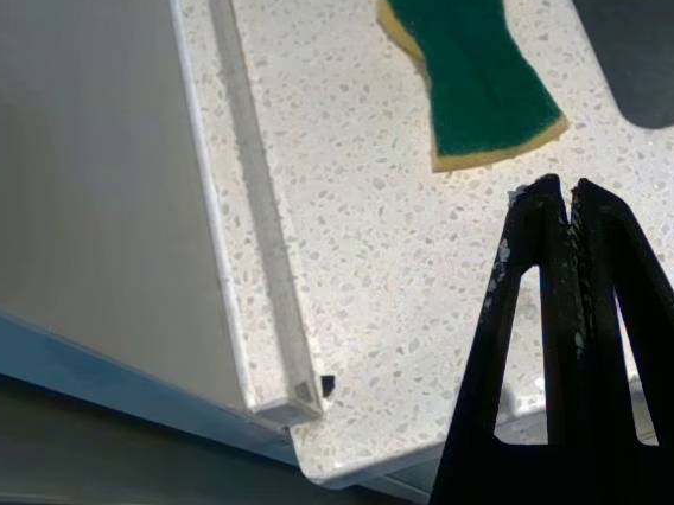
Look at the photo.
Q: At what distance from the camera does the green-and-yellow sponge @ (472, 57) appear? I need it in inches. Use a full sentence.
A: In this image, the depth of the green-and-yellow sponge @ (472, 57) is roughly 12.6 inches.
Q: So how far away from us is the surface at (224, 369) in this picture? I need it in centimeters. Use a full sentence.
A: The distance between the lens and the surface at (224, 369) is 25.2 centimeters.
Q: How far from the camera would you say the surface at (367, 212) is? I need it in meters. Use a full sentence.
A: Looking through the camera, the surface at (367, 212) is about 0.309 meters away.
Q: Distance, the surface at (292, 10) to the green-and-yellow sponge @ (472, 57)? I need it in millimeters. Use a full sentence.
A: In the real scene, the surface at (292, 10) and the green-and-yellow sponge @ (472, 57) are separated by 85 millimeters, point to point.
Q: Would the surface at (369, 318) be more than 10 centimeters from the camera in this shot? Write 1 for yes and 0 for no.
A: 1
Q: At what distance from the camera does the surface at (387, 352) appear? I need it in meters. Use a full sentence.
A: The estimated depth of the surface at (387, 352) from the camera is 0.288 meters.
